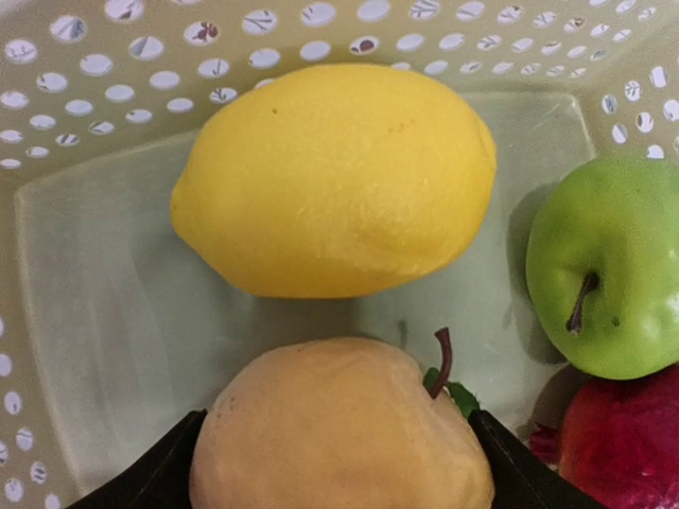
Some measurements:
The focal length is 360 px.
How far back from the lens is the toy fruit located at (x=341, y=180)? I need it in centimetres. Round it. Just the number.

7

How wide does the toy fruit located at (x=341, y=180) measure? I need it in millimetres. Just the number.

52

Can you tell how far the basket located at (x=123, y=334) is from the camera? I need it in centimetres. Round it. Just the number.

12

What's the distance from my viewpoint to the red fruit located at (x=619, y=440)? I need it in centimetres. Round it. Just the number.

8

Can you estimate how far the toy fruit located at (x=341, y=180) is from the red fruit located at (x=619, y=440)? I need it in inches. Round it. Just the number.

5

